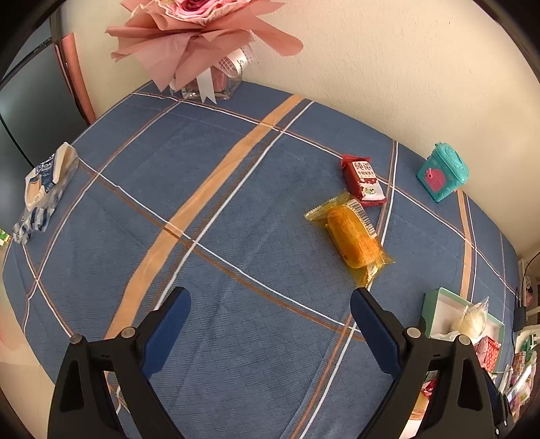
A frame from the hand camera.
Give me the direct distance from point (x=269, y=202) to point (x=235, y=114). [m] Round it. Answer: 0.20 meters
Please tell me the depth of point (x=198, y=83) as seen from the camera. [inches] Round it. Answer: 11 inches
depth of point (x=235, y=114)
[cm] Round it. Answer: 33 centimeters
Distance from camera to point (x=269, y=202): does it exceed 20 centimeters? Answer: yes
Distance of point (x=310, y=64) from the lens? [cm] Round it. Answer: 34 centimeters
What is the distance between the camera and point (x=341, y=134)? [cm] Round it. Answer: 33 centimeters
